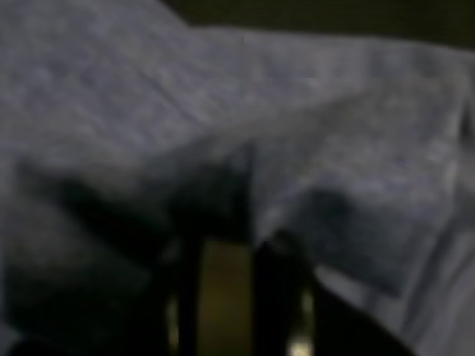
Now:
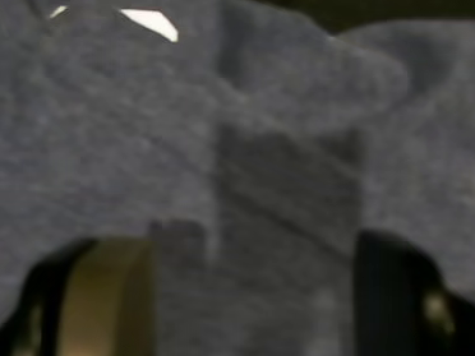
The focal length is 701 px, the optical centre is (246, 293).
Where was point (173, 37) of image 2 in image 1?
moved
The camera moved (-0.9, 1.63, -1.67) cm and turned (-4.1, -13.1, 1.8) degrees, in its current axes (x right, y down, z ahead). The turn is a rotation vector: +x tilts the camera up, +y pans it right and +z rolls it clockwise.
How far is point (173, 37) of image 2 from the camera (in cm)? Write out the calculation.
Same point in image 1: it moved, so can't triangulate
Estimated depth ≈ 16.5 cm
